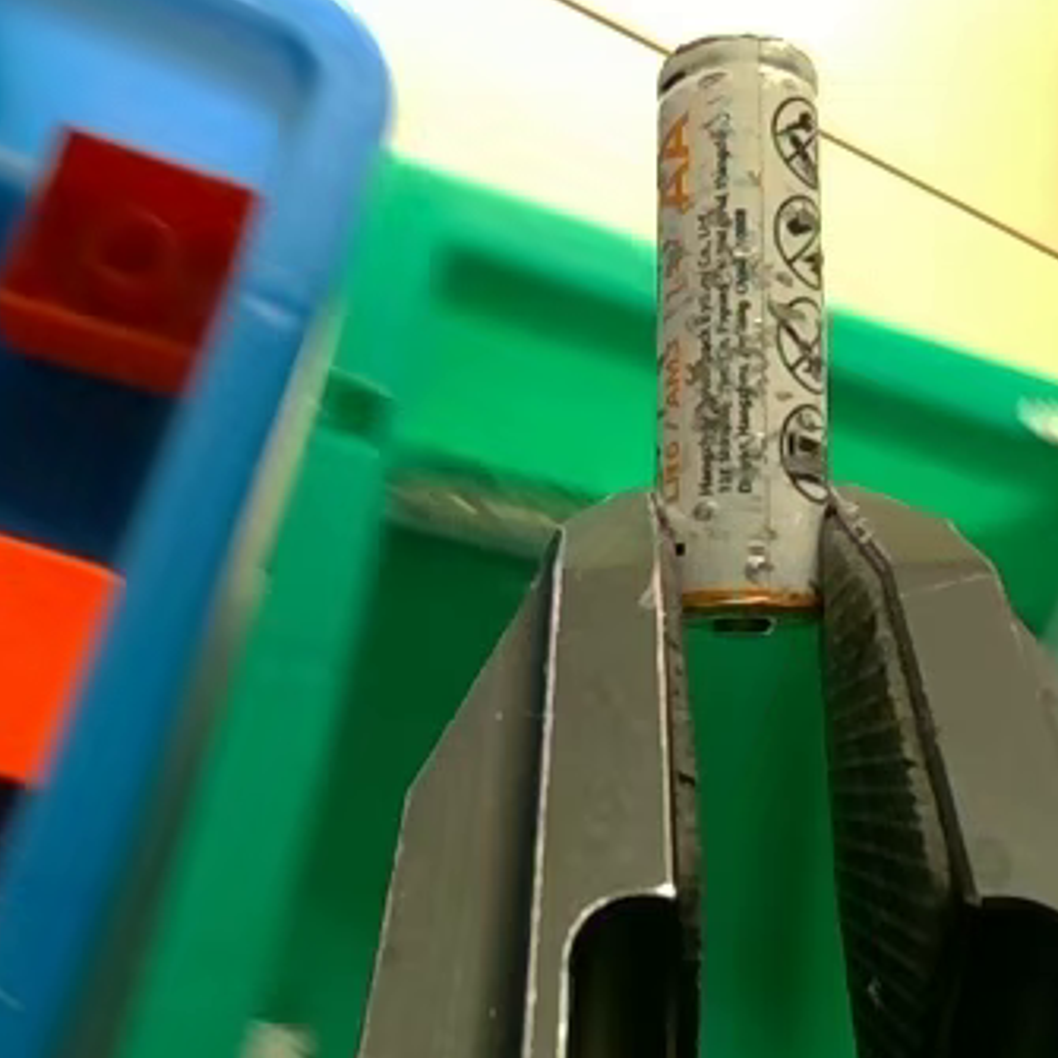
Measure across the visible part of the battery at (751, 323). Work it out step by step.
Actual size: about 1.4 cm
Edges: (658, 323), (825, 323)
Apparent size = 825 - 658 = 167 px
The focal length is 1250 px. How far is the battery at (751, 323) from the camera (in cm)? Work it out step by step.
Distance = focal length * actual size / apparent size = 1250 * 1.4 / 167 = 10.5 cm
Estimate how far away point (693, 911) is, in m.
0.058
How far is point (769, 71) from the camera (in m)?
0.105
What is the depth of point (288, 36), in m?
0.160
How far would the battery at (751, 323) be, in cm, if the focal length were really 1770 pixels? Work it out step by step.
Distance = focal length * actual size / apparent size = 1770 * 1.4 / 167 = 14.8 cm
